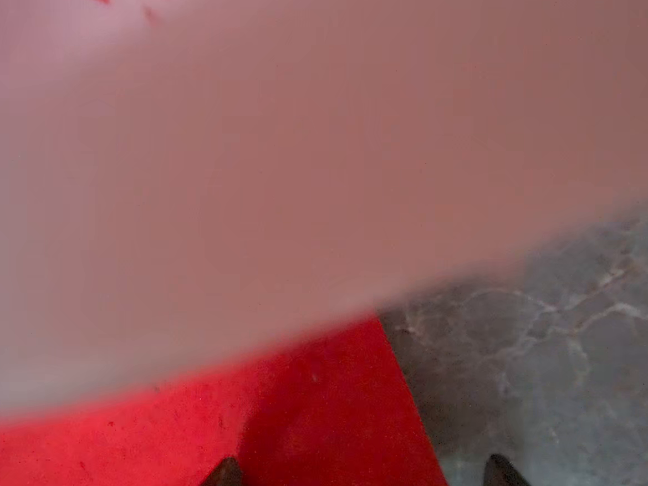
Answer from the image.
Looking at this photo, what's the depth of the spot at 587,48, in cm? 10.4 centimetres
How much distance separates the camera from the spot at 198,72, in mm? 144 millimetres
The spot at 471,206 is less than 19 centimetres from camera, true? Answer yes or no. Yes
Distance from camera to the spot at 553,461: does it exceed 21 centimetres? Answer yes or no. No
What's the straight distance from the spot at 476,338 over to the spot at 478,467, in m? 0.035 metres
